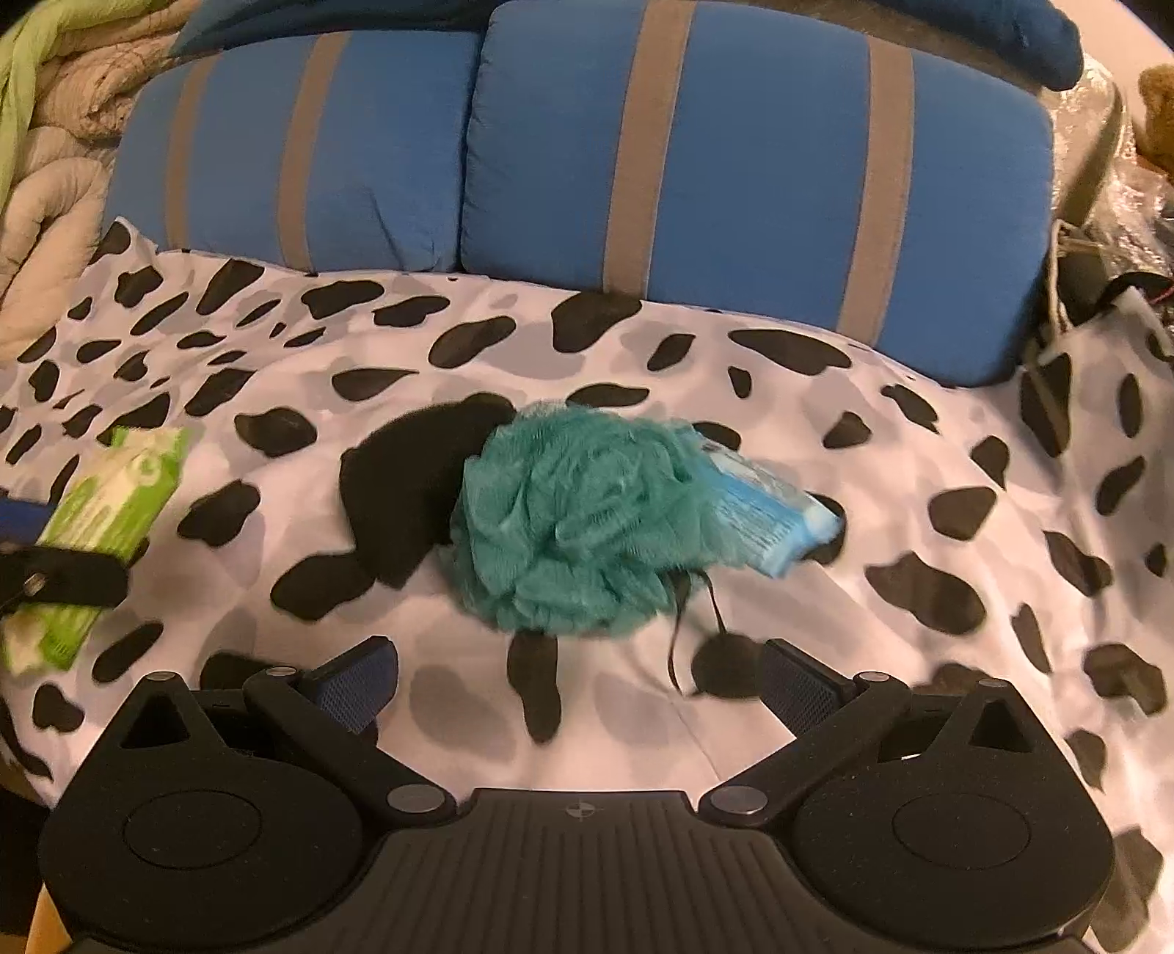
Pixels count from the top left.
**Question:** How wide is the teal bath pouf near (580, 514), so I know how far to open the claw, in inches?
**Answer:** ~4.8 inches

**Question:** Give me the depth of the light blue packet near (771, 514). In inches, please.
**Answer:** ~11.9 inches

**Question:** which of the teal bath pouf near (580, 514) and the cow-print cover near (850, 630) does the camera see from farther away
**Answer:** The cow-print cover

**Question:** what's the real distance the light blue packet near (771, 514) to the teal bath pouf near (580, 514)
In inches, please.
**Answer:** ~5.6 inches

